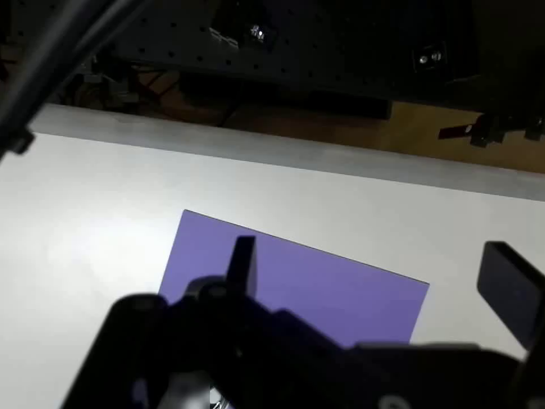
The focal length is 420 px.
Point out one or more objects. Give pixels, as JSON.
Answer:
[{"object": "dark robot stand", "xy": [312, 57]}]

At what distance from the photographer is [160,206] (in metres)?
0.504

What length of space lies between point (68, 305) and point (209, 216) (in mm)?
203

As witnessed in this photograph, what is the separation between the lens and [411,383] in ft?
0.269

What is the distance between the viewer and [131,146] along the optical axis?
49.3 cm

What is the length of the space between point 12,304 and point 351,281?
413 mm

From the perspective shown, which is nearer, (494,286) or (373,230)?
(494,286)

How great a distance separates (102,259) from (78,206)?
0.227 ft

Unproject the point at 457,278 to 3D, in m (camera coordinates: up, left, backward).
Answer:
(-0.097, -0.242, -0.533)

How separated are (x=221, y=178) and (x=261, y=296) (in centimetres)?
15.5

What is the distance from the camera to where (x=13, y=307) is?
516 millimetres

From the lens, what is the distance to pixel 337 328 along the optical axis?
534mm

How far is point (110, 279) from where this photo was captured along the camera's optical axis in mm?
515

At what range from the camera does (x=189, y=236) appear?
510mm

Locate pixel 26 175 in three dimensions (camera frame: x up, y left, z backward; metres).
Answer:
(0.034, 0.282, -0.494)

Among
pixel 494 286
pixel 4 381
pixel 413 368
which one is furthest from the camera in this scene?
pixel 4 381

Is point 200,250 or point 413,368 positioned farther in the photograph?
point 200,250

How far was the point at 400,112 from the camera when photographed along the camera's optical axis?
4.430 ft
